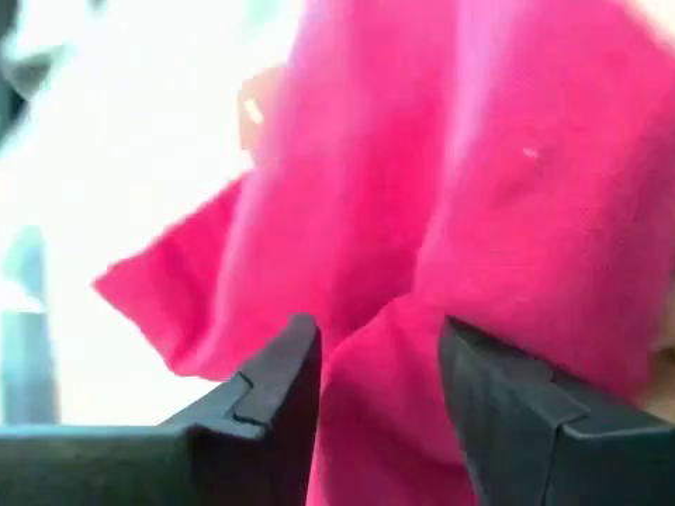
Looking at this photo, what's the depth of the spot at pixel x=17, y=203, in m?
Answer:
0.317
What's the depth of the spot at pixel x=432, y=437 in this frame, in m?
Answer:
0.105
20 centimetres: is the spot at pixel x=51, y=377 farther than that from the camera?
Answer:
yes
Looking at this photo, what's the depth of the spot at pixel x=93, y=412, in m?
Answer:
0.263
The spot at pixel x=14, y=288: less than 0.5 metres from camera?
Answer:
yes
